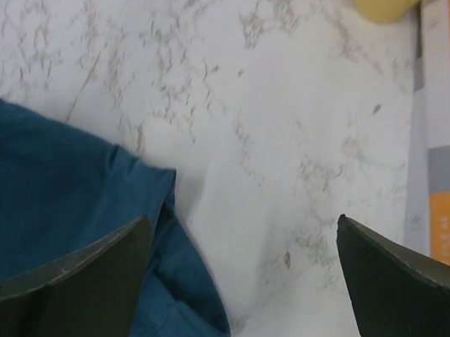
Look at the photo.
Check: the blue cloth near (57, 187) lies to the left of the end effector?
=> Yep.
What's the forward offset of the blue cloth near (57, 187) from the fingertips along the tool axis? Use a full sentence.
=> Along the tool axis, the blue cloth near (57, 187) sits beyond the tool tip by 3.4 in.
